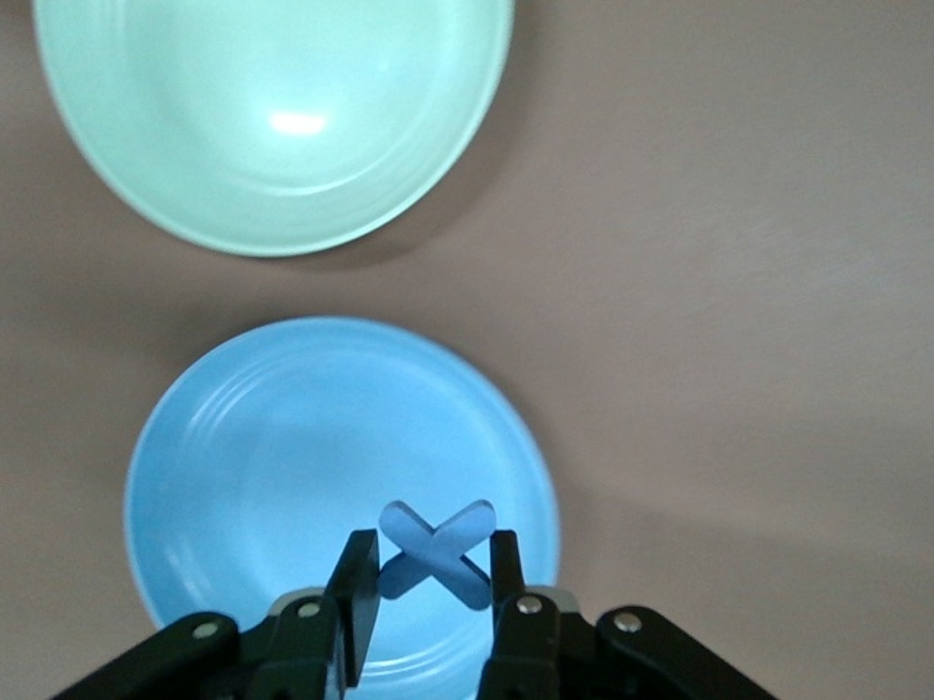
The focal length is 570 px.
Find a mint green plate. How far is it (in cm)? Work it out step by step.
Pixel: (270, 127)
Edges: (69, 128), (476, 128)
Apparent size = 476 - 69 = 407 px
Actual size ≈ 18.1 cm
Depth = focal length * actual size / apparent size = 570 * 18.1 / 407 = 25.3 cm
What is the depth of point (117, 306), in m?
0.279
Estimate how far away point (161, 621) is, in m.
0.274
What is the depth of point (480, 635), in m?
0.262
